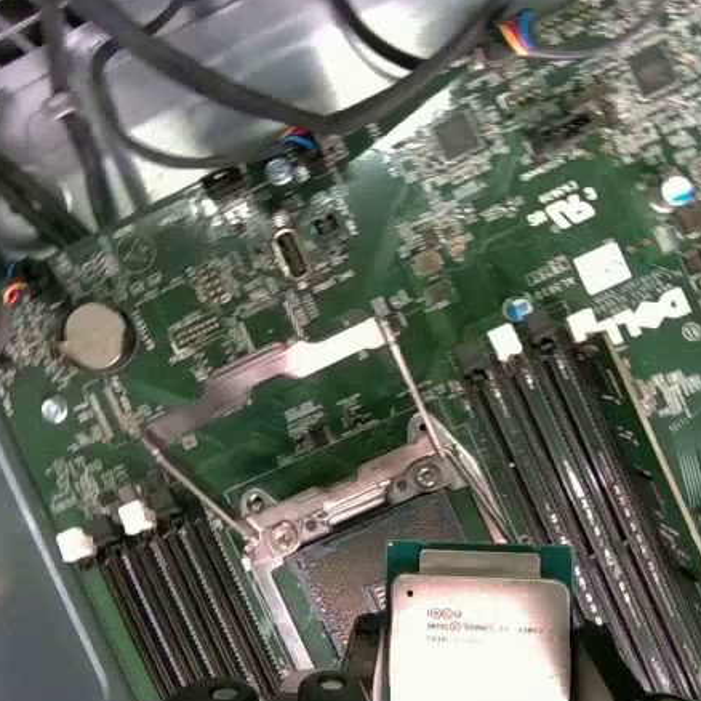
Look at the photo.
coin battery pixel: (92, 336)
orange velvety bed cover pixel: can't see any orange velvety bed cover
